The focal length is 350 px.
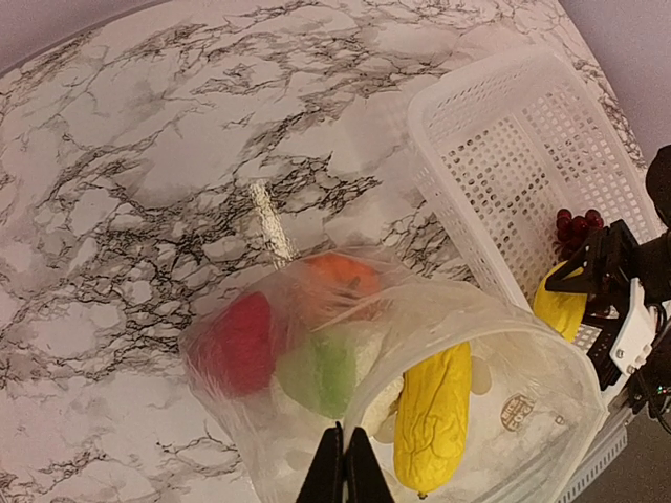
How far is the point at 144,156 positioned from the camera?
11.86 inches

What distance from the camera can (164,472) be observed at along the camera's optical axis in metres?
0.270

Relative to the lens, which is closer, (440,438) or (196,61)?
(440,438)

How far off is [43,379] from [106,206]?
0.188 metres

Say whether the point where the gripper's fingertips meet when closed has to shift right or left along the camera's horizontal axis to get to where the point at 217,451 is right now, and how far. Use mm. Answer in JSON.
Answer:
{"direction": "left", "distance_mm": 118}

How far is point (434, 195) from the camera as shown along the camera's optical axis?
34.5cm

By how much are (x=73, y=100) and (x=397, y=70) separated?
37.6 cm

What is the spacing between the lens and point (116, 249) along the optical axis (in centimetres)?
28.6

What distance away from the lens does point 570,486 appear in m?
0.366

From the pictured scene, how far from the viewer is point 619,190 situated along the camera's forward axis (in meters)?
0.340

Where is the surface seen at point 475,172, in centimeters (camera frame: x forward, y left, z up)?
(37.4, -15.1, 9.8)

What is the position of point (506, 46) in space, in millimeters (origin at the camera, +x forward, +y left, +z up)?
(427, -247, 318)

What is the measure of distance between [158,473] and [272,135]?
352mm

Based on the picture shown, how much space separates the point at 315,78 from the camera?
34.9cm

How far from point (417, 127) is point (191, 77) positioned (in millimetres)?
248

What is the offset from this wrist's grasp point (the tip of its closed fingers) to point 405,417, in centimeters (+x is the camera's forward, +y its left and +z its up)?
(12.7, -4.1, -5.4)

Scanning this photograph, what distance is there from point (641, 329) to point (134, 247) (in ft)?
1.473

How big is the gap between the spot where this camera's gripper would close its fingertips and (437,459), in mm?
151

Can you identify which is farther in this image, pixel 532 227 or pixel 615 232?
pixel 532 227

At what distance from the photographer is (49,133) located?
0.913ft

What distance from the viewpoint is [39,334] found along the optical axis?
25.7cm

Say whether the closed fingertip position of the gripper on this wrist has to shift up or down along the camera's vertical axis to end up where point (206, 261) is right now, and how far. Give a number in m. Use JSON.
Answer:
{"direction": "up", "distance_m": 0.051}

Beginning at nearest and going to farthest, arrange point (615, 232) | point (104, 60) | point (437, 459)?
point (437, 459), point (615, 232), point (104, 60)

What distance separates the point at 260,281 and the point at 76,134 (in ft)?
0.849

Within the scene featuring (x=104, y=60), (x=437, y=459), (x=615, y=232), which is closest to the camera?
(x=437, y=459)

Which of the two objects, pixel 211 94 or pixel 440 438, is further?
pixel 211 94

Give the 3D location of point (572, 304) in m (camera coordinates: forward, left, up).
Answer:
(0.318, -0.244, -0.048)
